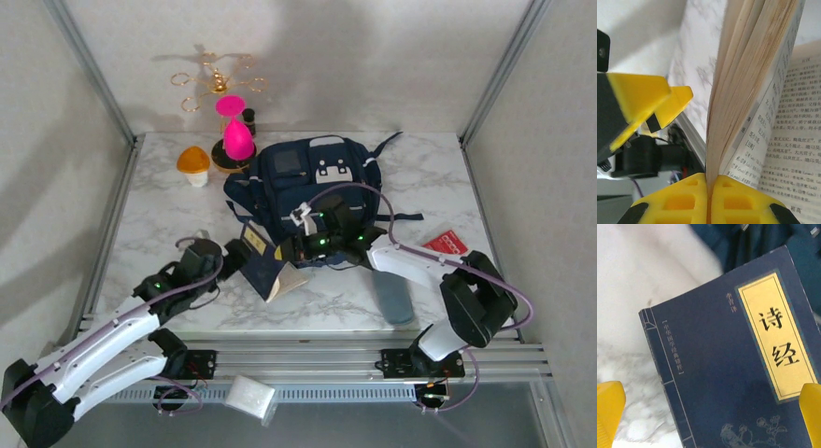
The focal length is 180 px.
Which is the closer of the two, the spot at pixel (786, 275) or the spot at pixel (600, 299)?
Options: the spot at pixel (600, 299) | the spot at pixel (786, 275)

the spot at pixel (786, 275)

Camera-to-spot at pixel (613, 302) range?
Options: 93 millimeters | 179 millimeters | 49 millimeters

179 millimeters

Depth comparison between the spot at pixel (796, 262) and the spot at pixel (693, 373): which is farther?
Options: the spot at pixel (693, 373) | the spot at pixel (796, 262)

the spot at pixel (796, 262)

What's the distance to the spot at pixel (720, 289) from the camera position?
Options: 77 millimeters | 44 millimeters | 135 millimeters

135 millimeters

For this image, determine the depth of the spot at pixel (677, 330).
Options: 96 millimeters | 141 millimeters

141 millimeters

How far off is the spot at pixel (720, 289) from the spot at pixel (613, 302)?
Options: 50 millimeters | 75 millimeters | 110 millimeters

110 millimeters

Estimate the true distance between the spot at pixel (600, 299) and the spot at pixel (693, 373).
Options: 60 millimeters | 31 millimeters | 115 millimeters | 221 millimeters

115 millimeters

